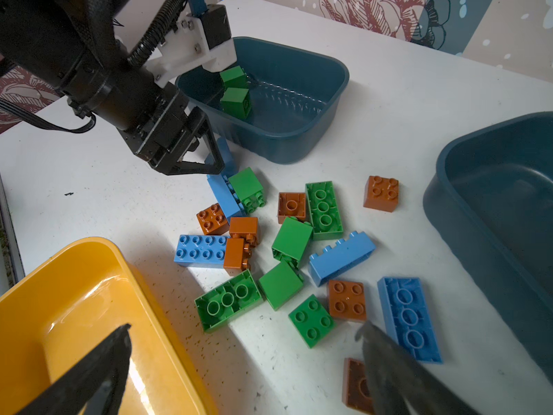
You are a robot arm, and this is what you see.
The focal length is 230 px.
Suppose this picture is shown in an ordinary, unmirrored preview. Does the brown square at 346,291 appear on the right or left side of the light blue brick at 200,251?
Answer: Right
Scanning the image from left to right, is the light blue brick at 200,251 passed before the brown square?
Answer: Yes
To tow the yellow tray at 85,293 toward the nearer side edge of the picture, do you pull it right?
Answer: No
